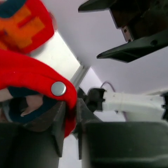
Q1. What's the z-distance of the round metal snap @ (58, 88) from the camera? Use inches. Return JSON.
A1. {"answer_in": 5.2}

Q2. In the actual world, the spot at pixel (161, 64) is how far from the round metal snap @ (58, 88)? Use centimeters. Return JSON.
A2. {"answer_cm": 66.9}

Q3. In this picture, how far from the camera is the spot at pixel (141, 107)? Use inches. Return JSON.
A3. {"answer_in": 17.5}

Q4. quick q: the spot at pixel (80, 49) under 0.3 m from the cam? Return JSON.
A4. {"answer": false}

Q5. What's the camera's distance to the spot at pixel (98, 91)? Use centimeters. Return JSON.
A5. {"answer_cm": 51.6}

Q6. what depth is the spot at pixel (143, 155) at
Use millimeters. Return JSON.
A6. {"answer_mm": 30}

